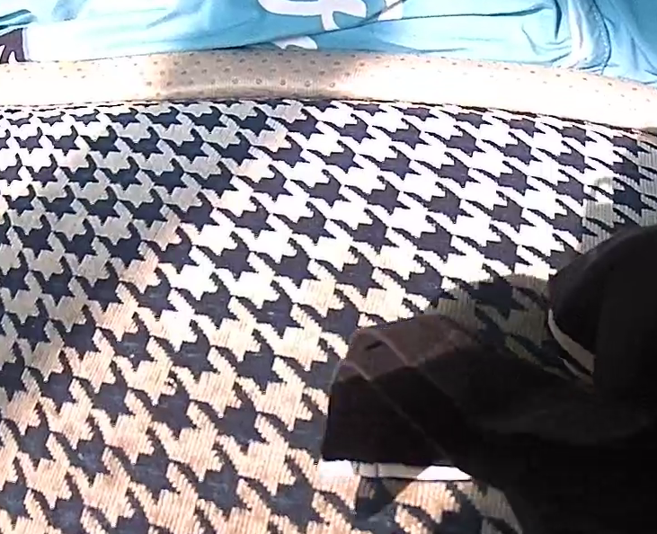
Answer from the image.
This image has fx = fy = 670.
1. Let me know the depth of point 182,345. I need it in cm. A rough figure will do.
23 cm
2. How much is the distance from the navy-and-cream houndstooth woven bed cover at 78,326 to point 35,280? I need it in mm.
38 mm
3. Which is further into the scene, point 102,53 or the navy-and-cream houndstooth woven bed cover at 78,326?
point 102,53
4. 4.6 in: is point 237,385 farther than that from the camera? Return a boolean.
true
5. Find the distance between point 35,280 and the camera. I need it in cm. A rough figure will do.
26 cm
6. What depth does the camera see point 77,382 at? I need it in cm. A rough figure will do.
22 cm
